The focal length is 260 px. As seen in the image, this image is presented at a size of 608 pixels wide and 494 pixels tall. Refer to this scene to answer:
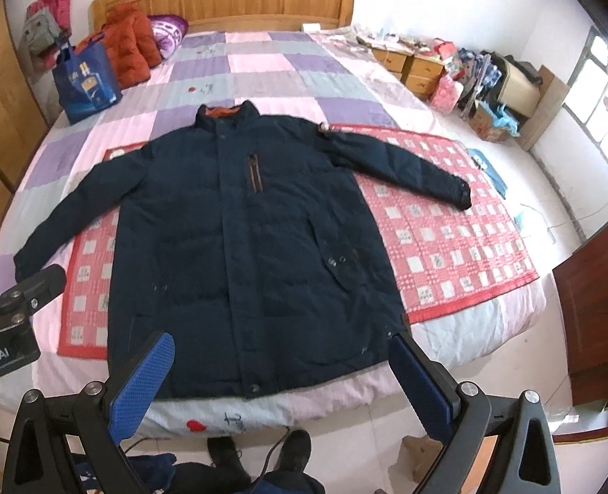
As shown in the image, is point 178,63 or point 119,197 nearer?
point 119,197

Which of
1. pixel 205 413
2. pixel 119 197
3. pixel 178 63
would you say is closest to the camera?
pixel 205 413

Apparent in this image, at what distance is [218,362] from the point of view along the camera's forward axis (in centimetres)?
39.8

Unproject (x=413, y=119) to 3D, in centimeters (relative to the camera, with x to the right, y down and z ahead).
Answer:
(50.3, -58.0, 100.2)

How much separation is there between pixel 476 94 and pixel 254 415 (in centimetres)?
313.6

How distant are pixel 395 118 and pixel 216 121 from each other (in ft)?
2.375

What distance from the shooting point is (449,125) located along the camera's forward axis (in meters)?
2.043

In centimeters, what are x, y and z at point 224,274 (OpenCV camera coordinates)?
(-15.2, 5.3, 48.2)

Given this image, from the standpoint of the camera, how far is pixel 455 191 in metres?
0.713

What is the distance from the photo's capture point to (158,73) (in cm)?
99.7

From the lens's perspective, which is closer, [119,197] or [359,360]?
[359,360]

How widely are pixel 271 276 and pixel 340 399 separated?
0.274m

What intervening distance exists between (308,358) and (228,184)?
435mm

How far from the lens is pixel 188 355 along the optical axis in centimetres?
39.6

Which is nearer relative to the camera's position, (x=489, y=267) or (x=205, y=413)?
(x=205, y=413)

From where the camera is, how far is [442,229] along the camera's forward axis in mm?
660

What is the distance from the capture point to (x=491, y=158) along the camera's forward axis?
194.3 cm

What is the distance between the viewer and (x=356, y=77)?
3.752 ft

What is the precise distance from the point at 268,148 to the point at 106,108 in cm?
88.6

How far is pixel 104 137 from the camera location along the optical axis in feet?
2.311

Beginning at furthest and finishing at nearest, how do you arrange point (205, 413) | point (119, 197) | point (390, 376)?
point (119, 197) > point (390, 376) > point (205, 413)

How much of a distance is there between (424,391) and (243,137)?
766mm

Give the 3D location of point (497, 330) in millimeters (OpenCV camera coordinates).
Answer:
(533, 214, 533)
